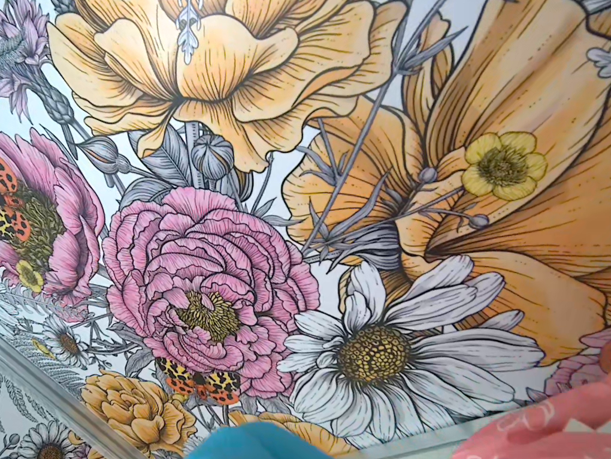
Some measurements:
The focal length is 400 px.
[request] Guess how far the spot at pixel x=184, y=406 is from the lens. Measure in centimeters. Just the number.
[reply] 69.6
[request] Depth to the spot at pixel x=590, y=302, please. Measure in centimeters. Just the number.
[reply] 46.6
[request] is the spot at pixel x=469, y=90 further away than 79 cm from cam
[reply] No
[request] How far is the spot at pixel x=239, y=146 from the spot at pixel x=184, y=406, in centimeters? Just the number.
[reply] 49.0
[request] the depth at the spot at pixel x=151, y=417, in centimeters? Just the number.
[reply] 74.0
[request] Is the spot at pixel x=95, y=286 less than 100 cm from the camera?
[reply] Yes
